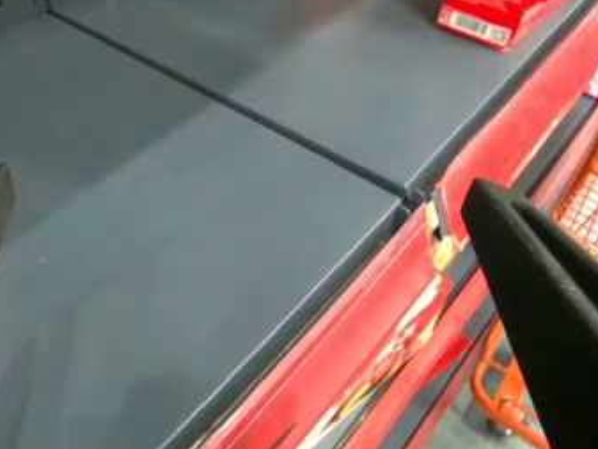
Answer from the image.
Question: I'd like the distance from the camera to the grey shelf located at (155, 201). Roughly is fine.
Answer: roughly 29 cm

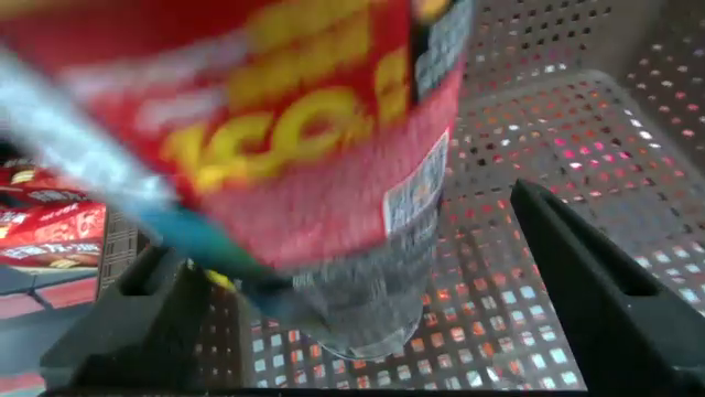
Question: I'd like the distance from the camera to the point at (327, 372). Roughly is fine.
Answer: roughly 19 cm

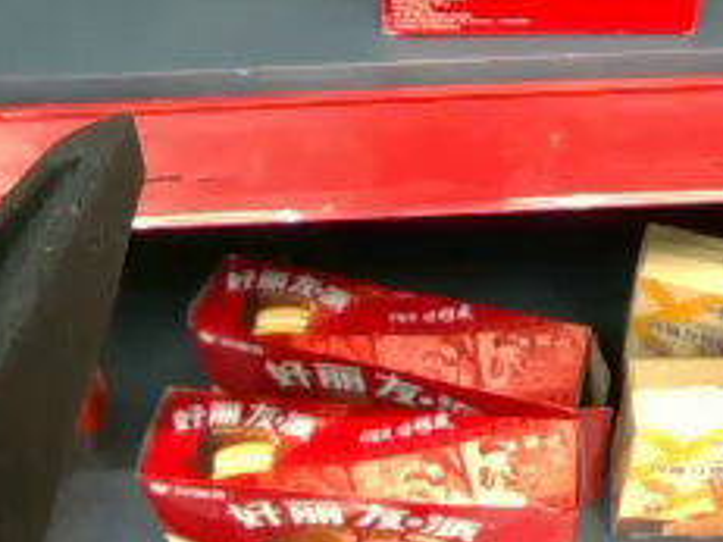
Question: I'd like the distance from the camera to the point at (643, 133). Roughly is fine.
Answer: roughly 33 cm

